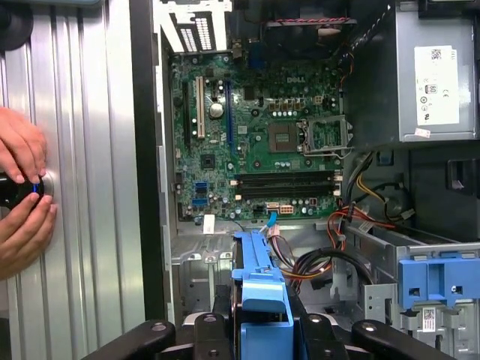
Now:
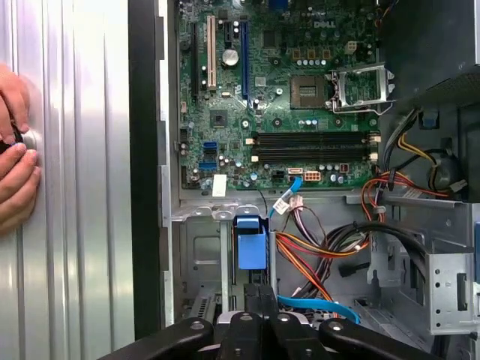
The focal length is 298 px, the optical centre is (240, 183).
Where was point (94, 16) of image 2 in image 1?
[99, 73]
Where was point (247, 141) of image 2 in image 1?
[232, 182]
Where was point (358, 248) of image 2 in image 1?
[322, 270]
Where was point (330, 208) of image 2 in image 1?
[302, 233]
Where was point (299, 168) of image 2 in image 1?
[276, 202]
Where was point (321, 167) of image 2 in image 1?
[294, 202]
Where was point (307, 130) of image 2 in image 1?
[282, 170]
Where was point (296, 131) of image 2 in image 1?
[273, 171]
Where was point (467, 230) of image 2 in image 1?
[394, 266]
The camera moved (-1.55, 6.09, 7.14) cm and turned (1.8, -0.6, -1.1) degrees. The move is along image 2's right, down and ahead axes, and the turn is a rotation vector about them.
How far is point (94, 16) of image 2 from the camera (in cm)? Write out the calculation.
In image 1: (99, 73)
Lens distortion: small
Corrected for the turn = (99, 73) rotated by (-1.8, 0.6, 1.1) degrees = (106, 81)
Shift in y = 81 − 16 = 65 px
Pixels from centre = 81 − 183 = -102 px
Depth = (focal length × move down − pixels from centre × move ahead) ÷ shift = (298 × 6.09 − (-102) × 7.14) ÷ 65 = (1814.82 − (-728.28)) ÷ 65 = 2543.1 ÷ 65 = 39.1 cm
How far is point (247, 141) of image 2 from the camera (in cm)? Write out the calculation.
In image 1: (232, 182)
Lens distortion: small
Corrected for the turn = (232, 182) rotated by (-1.8, 0.6, 1.1) degrees = (235, 191)
Shift in y = 191 − 141 = 50 px
Pixels from centre = 191 − 183 = 8 px
Depth = (focal length × move down − pixels from centre × move ahead) ÷ shift = (298 × 6.09 − 8 × 7.14) ÷ 50 = (1814.82 − 57.12) ÷ 50 = 1757.7 ÷ 50 = 35.2 cm
